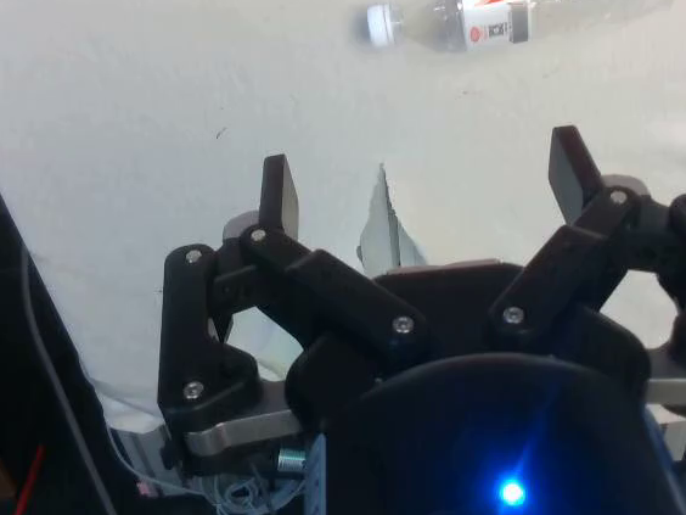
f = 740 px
Input: Can you tell how far the spot at (464, 23) is from the camera?
Output: 56.0 cm
Input: Where along the depth axis is the spot at (234, 27), counting from the camera?
Output: 62.7 cm
Input: Pick the farther one: the spot at (17, 347) or the bottle at pixel (523, 4).
Output: the spot at (17, 347)
Input: how far apart the spot at (464, 23) and the bottle at pixel (523, 4)
Output: 4.4 cm
